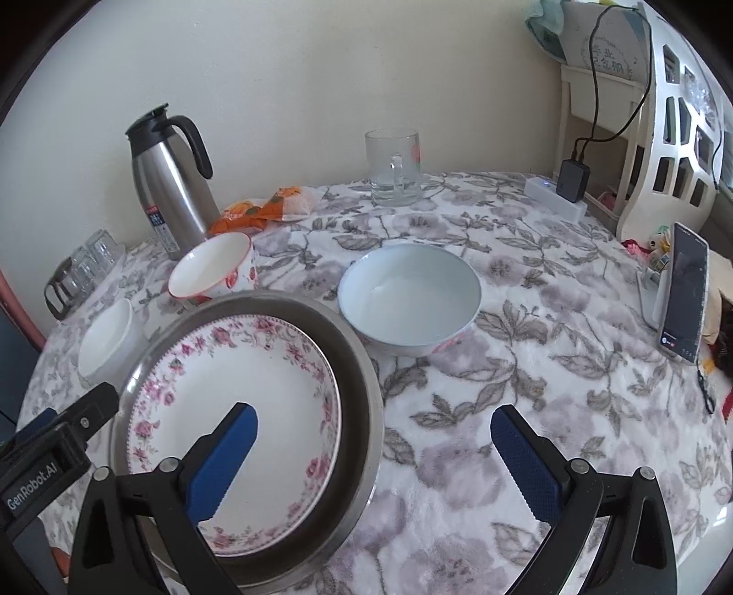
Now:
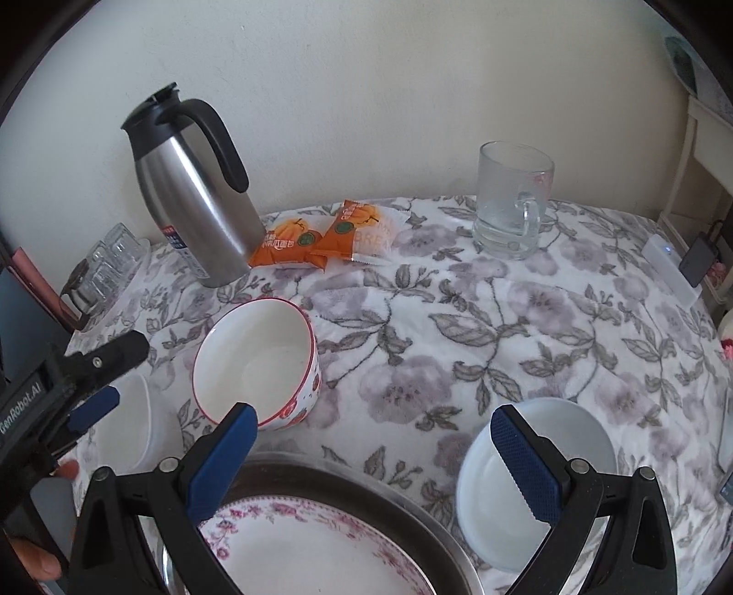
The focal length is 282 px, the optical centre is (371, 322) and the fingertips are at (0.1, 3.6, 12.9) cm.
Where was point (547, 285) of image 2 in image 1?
[425, 213]
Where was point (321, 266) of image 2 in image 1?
[262, 227]
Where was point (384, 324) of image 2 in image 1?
[303, 250]
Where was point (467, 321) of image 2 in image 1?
[359, 237]
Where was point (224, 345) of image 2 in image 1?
[190, 270]
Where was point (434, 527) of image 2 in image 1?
[323, 310]
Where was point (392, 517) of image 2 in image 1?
[296, 312]
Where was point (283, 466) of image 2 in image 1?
[224, 303]
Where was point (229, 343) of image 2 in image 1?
[194, 269]
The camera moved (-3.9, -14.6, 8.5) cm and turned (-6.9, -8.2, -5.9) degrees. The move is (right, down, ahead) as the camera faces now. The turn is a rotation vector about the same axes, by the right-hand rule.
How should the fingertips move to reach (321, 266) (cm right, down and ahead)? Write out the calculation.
In image 1: (262, 227)
Lens distortion: too large to triangulate
Depth ~ 30.7 cm
Right of the camera ~ -5.5 cm
Down from the camera ~ -6.3 cm
From the fingertips = (right, down, depth) - fingertips = (-5.5, -6.3, 30.7) - (0.1, 3.6, 12.9) = (-5.6, -9.9, 17.8) cm
Would the fingertips close on that exact spot? no
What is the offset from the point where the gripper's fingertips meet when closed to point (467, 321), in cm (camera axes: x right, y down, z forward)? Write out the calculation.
In image 1: (359, 237)
Lens distortion: small
Corrected for the turn = (359, 237) rotated by (6.9, 8.2, 5.9) degrees = (411, 199)
Shift in y = 199 - 321 = -122 px
Pixels from centre = 199 - 322 = -123 px
Depth = (focal length * move down - pixels from centre * move ahead) / shift = (282 * (-14.6) - (-123) * 8.5) / (-122) = (-4117.2 - (-1045.5)) / (-122) = -3071.7 / (-122) = 25.2 cm
Right of the camera ~ 8.9 cm
Down from the camera ~ -0.1 cm
From the fingertips = (right, down, depth) - fingertips = (8.9, -0.1, 25.2) - (0.1, 3.6, 12.9) = (8.8, -3.7, 12.3) cm
Would the fingertips close on that exact spot? no
